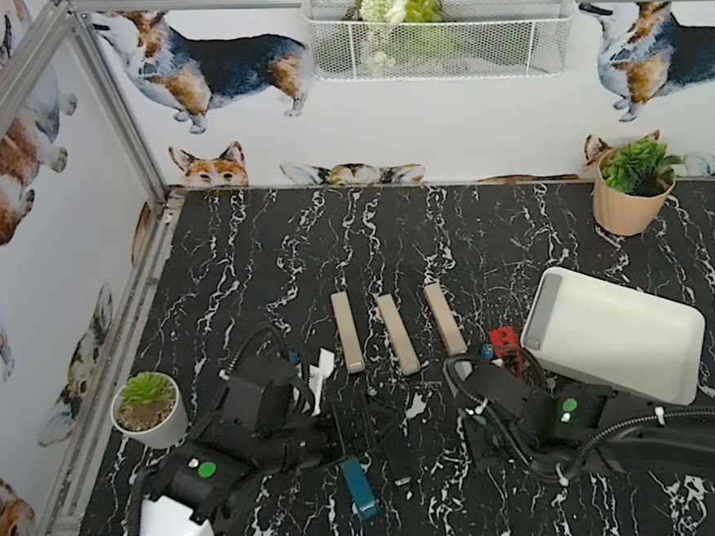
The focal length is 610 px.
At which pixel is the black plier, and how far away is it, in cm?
(389, 421), 72.4 cm
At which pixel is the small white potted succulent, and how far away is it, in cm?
(149, 409), 84.8 cm
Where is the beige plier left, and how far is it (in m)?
(351, 339), 0.986 m
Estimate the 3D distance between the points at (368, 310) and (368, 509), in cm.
33.6
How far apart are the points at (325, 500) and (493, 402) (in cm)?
36.4
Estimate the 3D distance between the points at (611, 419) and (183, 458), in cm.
40.4
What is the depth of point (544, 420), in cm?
64.1
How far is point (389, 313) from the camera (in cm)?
102.0
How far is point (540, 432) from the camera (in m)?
0.633
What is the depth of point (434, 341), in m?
1.015
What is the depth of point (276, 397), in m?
0.606
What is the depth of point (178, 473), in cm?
55.5
